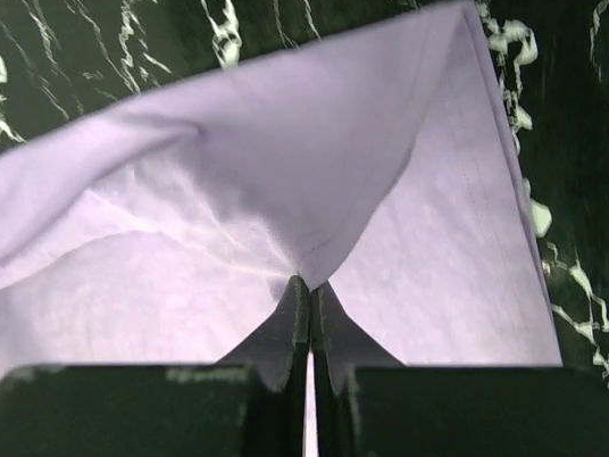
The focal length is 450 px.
Input: Check whether the distance from the camera to the surface at [568, 65] is below 400mm. Yes or no?
Output: Yes
Input: depth from camera for the surface at [306, 173]
Report lengths in mm. Just the number.
Output: 247
Input: The surface at [594, 61] is less than 140mm from camera, true? Yes or no?
Output: No
Input: Compute the depth of the surface at [580, 221] in camera coordinates. Report lengths in mm. Just the number.
Output: 203
Input: Which sits closer to the camera, the surface at [44, 347] or the surface at [548, 158], in this frame?
Output: surface at [548, 158]
